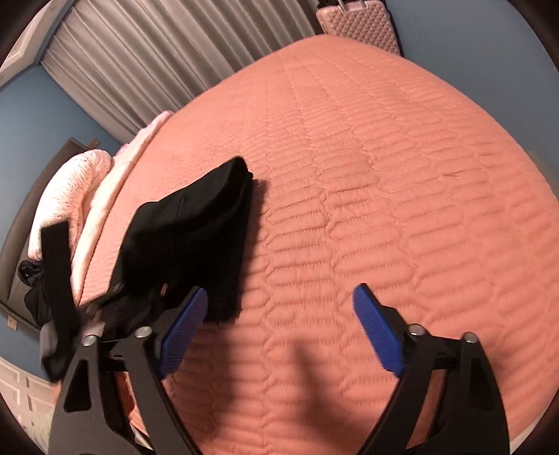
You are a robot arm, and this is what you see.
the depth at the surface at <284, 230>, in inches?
From the lens, the surface at <284, 230> is about 8.5 inches away.
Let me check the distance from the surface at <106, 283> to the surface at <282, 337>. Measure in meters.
The direct distance between the surface at <106, 283> and the surface at <282, 337> works out to 0.444 meters.
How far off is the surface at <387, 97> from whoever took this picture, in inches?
The distance from the camera to the surface at <387, 97> is 10.0 inches.
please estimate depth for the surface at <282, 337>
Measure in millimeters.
The range from the camera to the surface at <282, 337> is 159 millimeters.
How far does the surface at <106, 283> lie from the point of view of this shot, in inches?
The surface at <106, 283> sits 14.3 inches from the camera.
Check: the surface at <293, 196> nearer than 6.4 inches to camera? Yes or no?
no
